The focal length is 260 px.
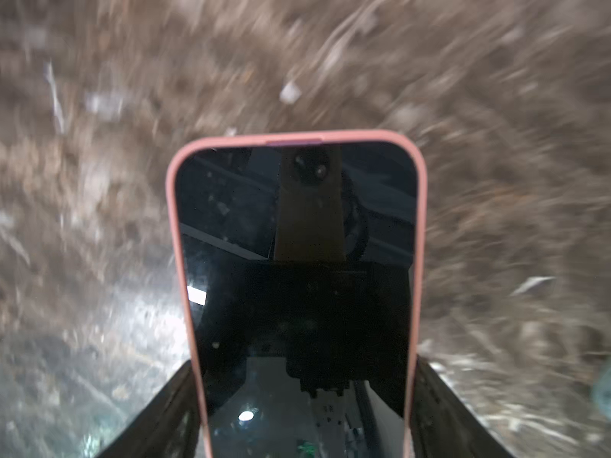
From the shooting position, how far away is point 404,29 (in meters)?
0.106

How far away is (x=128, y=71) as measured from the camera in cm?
11.1

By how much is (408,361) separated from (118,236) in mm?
131

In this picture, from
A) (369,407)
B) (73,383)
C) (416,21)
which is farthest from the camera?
(73,383)

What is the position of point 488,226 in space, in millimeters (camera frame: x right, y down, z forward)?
(82, -1, 115)

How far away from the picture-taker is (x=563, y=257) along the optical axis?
116 millimetres

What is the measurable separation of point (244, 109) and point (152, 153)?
0.046 metres

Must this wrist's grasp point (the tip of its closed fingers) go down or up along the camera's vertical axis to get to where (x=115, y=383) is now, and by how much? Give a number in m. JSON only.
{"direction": "down", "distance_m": 0.023}

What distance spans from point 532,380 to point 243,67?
19.1cm

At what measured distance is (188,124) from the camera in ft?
0.370

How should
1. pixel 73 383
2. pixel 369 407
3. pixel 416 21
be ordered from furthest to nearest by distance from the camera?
1. pixel 73 383
2. pixel 416 21
3. pixel 369 407

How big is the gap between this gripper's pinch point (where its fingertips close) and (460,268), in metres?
0.082

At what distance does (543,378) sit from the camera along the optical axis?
12.3 cm

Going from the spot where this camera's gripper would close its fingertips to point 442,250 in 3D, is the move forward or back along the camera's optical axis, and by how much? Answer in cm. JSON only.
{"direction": "forward", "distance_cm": 2.2}

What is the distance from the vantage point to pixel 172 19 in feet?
0.354

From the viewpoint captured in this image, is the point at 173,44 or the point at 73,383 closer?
the point at 173,44

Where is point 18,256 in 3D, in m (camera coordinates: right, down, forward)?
(-0.137, 0.012, 0.122)

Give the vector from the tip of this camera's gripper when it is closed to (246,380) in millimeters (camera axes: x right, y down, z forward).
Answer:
(-18, -4, -12)

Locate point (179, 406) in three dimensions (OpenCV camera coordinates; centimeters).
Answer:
(-3.7, 4.8, 7.5)

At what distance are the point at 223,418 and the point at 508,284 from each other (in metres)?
0.130

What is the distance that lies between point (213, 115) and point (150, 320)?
9.6 cm

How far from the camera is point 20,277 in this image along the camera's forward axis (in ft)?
0.405

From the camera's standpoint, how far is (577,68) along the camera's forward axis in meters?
0.106

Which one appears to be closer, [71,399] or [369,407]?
[369,407]

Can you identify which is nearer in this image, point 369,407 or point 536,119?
point 369,407

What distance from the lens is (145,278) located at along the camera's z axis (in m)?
0.122

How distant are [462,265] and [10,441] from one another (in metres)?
0.243
